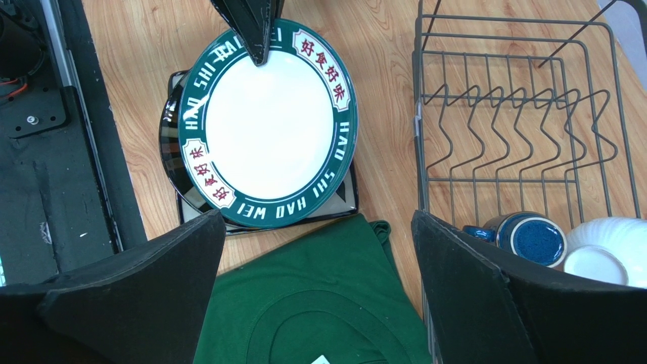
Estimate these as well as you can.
Prompt: how far is point 108,40 from the dark blue mug at 532,236 in real life
Give it in inches. Number only.
Response: 21.9

Prompt: So how far is point 477,17 from point 321,74 in inches? Number only.
Response: 10.2

Prompt: Point 171,181 or the dark blue mug at 532,236: which one is nearer the camera?
Response: dark blue mug at 532,236

Prompt: How far are point 298,180 and point 109,83 from each other in inches? Number only.
Response: 11.7

